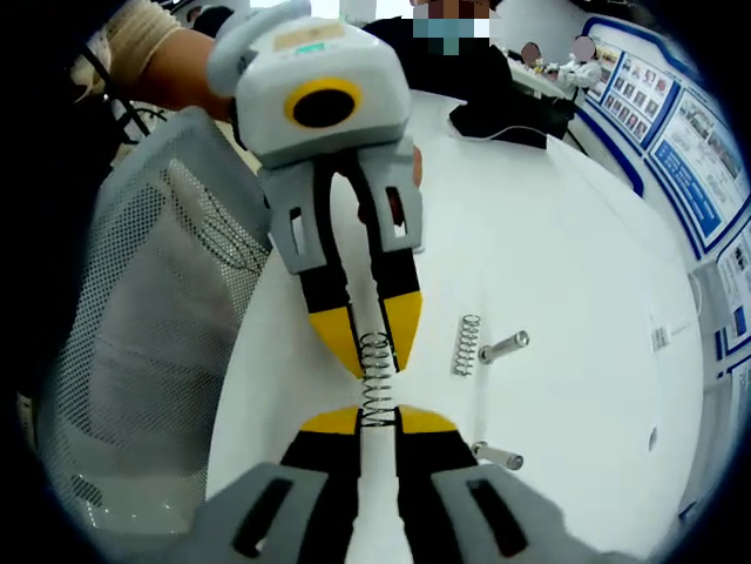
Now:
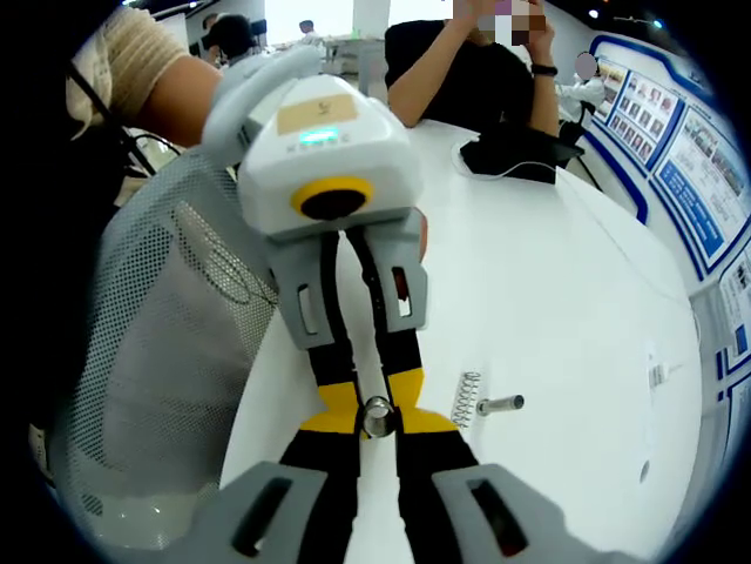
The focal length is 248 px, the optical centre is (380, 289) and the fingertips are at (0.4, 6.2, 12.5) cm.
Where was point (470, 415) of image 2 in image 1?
[472, 361]
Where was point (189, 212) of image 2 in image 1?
[185, 173]
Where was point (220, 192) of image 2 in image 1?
[215, 151]
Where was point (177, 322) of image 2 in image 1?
[168, 279]
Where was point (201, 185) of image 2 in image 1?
[196, 142]
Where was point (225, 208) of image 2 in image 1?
[221, 168]
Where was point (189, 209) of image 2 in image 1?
[185, 170]
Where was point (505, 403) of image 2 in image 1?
[508, 342]
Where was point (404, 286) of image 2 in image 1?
[398, 206]
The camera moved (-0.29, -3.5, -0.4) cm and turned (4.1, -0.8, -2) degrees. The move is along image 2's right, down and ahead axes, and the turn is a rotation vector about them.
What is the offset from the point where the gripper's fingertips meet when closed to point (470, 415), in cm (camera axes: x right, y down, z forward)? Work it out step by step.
Match in image 1: (472, 361)
Lens distortion: too large to triangulate
Depth: about 19.2 cm
Right of the camera: about 8.1 cm
Down from the camera: about 11.3 cm
Offset = (right, down, depth) - fingertips = (8.1, 11.3, 19.2) - (0.4, 6.2, 12.5) = (7.7, 5.1, 6.7) cm
Would closing now pinch that exact spot? no
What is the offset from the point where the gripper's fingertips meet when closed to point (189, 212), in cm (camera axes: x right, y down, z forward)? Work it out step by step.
Match in image 1: (185, 173)
Lens distortion: too large to triangulate
Depth: about 18.1 cm
Right of the camera: about -18.7 cm
Down from the camera: about -7.6 cm
Offset = (right, down, depth) - fingertips = (-18.7, -7.6, 18.1) - (0.4, 6.2, 12.5) = (-19.1, -13.8, 5.6) cm
Would closing now pinch that exact spot? no
